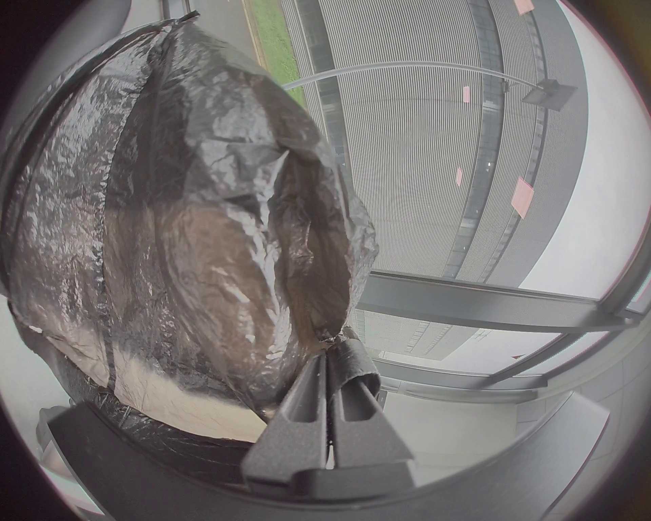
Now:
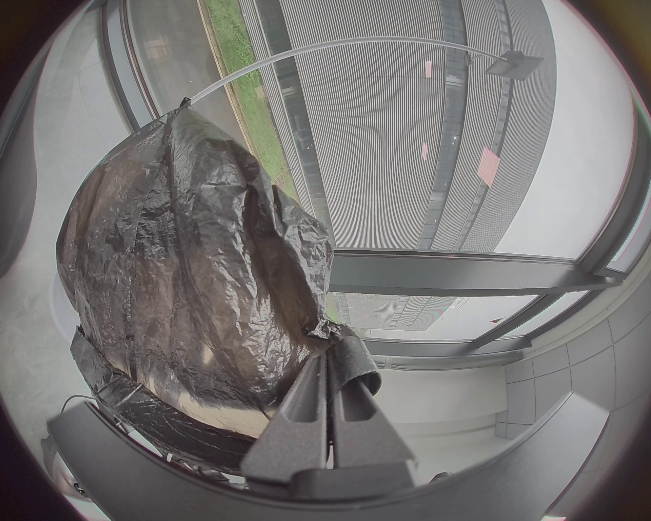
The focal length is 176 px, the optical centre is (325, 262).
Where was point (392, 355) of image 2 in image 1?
[406, 380]
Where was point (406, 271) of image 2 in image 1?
[437, 300]
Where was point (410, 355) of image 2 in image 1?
[424, 383]
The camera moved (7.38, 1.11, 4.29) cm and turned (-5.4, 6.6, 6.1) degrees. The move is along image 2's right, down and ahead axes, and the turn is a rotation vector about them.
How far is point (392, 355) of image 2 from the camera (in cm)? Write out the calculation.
Match in image 1: (406, 380)
Lens distortion: too large to triangulate
Depth by eye ≈ 183.8 cm
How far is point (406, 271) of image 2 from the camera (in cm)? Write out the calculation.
Match in image 1: (437, 300)
Lens distortion: too large to triangulate
Depth by eye ≈ 64.0 cm
